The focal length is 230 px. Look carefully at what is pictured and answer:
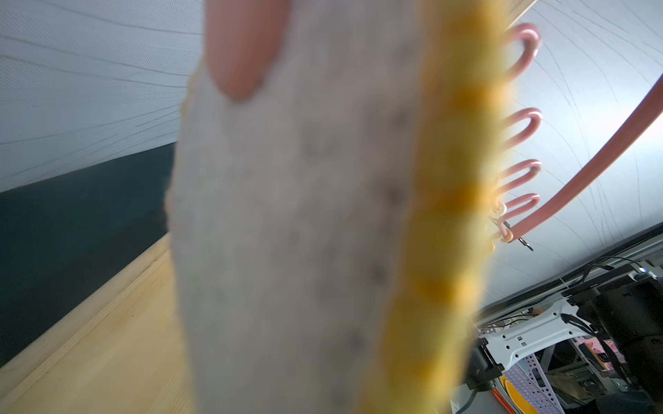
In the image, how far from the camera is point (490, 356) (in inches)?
19.34

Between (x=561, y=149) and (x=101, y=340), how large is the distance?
92.3 centimetres

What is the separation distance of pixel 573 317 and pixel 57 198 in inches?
33.77

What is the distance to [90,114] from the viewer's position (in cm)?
28.7

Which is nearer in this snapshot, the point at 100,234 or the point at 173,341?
the point at 173,341

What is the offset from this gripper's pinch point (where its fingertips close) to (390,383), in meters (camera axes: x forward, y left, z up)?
(0.000, -0.026, -0.021)

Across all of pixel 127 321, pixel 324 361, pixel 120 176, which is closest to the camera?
pixel 324 361

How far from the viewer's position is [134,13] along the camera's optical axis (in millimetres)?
247

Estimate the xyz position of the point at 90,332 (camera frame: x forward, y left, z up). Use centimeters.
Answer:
(23.6, 24.1, -12.7)

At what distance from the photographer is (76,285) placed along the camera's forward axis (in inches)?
9.98

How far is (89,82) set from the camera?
25.8cm

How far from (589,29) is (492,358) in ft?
2.188

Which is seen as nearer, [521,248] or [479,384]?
[479,384]

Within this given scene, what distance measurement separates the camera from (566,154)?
58.7 cm

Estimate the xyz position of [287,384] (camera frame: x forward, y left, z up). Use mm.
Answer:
(68, 12, -50)

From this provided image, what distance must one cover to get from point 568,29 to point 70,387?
911 mm

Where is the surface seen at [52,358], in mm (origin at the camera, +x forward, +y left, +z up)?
(195, 231, -125)

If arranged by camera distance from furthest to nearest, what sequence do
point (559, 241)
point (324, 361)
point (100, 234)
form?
point (559, 241) → point (100, 234) → point (324, 361)

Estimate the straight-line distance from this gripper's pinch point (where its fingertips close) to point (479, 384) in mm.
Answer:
608

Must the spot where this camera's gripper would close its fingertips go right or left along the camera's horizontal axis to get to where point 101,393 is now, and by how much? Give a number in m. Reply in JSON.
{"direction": "left", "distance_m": 0.212}

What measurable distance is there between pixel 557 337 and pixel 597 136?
45.9 cm

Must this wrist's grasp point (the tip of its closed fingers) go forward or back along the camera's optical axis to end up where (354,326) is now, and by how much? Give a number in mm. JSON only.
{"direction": "back", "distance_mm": 18}

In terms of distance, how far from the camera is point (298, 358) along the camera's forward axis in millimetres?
71

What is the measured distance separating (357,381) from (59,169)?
17.07 inches

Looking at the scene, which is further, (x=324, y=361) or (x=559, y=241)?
(x=559, y=241)

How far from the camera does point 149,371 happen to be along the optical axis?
247 millimetres

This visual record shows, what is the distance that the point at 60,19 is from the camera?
0.196 metres
